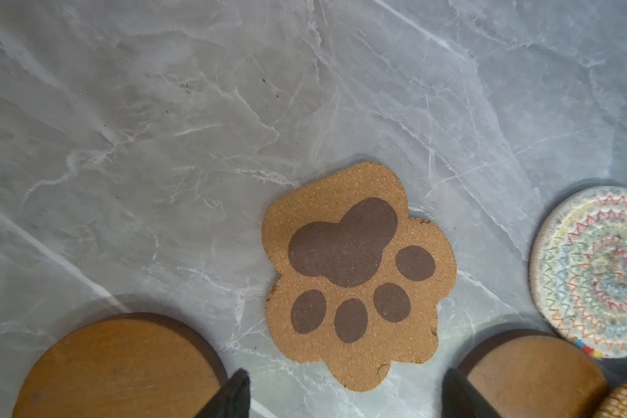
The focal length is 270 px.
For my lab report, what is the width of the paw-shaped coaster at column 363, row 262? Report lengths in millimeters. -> Around 116 mm, I'd say.
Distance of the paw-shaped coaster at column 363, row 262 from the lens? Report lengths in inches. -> I'd estimate 6.4 in.
